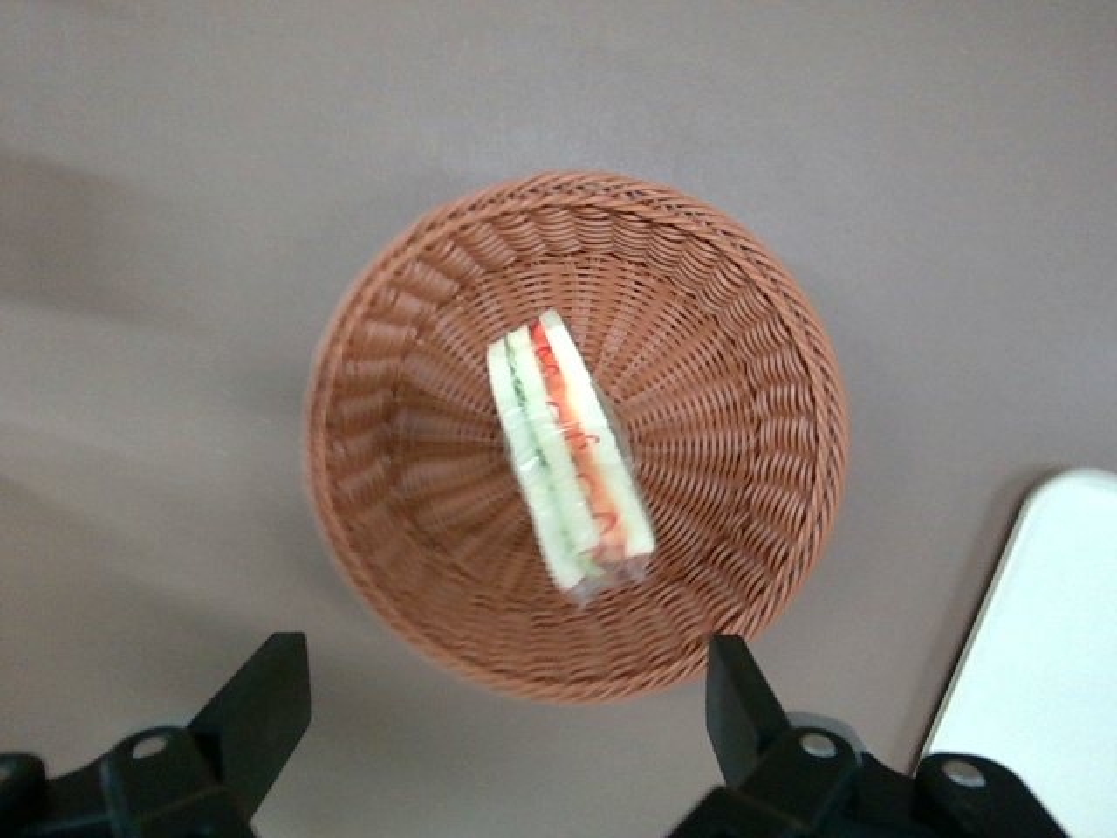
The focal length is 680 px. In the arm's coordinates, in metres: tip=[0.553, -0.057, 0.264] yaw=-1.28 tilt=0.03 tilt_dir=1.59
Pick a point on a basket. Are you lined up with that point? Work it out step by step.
Basket: pixel (700, 339)
Where the gripper would land: (544, 486)
Error right in the picture ≈ 0.088 m
Error up in the picture ≈ 0.066 m
Picture right, in the arm's axes = (cos(yaw), sin(yaw)) = (cos(-1.28), sin(-1.28)) = (0.287, -0.958)
Picture up, in the arm's axes = (-sin(yaw), cos(yaw)) = (0.958, 0.287)
Move = error right × picture right + error up × picture up = 0.088 × (0.287, -0.958) + 0.066 × (0.958, 0.287) = (0.088, -0.065) m
Target = tip + move = (0.553, -0.057) + (0.088, -0.065) = (0.641, -0.122) m
Length of the move = √(0.088² + (-0.065)²) = 0.109 m
Lined up (within 0.02 m)? 0.109 ≥ 0.02, so no
